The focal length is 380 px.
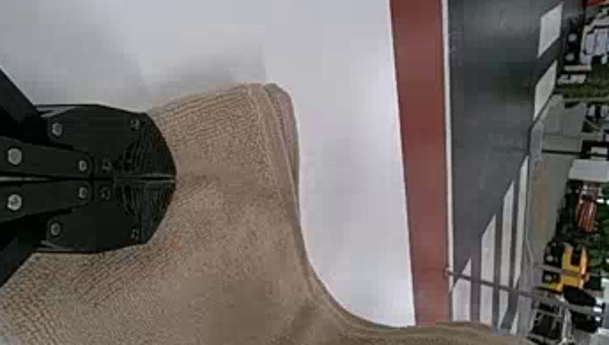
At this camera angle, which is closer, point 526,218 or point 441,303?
point 441,303

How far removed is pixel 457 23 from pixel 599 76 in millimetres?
6591

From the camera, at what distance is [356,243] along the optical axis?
39.2cm

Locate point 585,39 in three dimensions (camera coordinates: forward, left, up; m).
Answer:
(7.559, -5.519, 2.614)

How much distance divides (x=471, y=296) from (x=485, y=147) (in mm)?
1655

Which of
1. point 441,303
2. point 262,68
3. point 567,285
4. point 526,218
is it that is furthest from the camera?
point 567,285

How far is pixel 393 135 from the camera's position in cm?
42.0

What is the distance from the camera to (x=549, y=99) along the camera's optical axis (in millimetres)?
7030

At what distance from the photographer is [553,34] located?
21.412 feet

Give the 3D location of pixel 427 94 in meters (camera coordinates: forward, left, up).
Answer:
(2.620, -0.836, 0.530)

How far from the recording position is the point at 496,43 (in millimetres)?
3837

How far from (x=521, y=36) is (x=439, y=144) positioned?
9.245 feet

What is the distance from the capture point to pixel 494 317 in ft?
17.81

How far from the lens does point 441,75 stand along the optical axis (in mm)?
2788

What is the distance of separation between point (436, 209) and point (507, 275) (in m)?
3.60

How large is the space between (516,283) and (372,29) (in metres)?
7.37

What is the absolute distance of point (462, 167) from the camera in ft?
11.31

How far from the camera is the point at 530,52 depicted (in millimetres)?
5259

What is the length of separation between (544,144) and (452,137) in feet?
14.28

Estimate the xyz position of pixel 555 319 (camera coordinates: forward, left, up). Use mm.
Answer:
(7682, -5070, -2979)

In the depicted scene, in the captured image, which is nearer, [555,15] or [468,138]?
[468,138]

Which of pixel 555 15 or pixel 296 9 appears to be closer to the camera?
pixel 296 9

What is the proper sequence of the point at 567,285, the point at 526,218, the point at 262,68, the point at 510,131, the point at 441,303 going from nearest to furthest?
the point at 262,68 → the point at 441,303 → the point at 510,131 → the point at 526,218 → the point at 567,285
